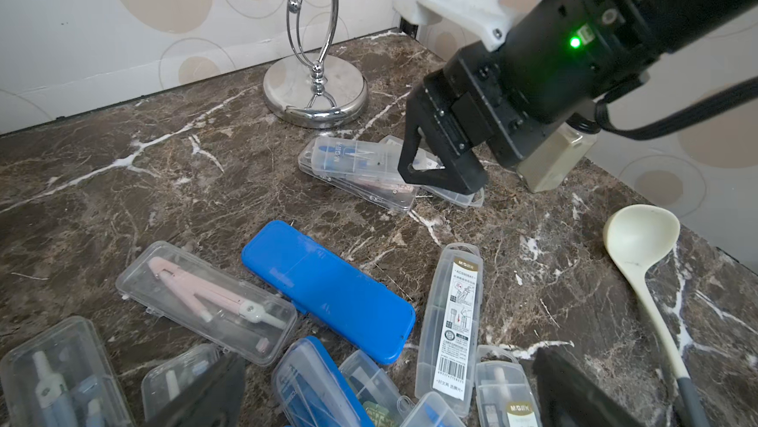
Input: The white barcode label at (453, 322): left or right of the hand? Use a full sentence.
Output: Horizontally, the white barcode label at (453, 322) is offset from the gripper to the right.
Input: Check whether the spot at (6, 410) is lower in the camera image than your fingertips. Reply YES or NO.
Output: YES.
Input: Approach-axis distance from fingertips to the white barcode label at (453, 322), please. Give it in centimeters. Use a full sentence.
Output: The fingertips would draw even with the white barcode label at (453, 322) after a forward move of 11.3 cm.
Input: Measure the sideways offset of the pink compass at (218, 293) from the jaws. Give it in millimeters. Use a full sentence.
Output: To line the gripper up with the pink compass at (218, 293), it needs to move 136 mm to the left.
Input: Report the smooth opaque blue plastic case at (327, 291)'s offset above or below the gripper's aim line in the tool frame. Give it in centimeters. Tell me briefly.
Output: The gripper should go 8.3 cm down.
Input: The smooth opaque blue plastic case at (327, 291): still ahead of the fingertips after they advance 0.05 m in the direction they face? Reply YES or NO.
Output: YES
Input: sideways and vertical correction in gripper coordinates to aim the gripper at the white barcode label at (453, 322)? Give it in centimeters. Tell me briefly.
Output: You'd move 5.4 cm to the right and 10.5 cm down.
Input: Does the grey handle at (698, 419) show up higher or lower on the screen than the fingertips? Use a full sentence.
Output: In the image, the grey handle at (698, 419) appears lower than the fingertips.
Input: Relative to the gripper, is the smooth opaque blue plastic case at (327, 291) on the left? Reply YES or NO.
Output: YES
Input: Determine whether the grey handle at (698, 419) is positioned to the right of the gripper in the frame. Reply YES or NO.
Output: YES
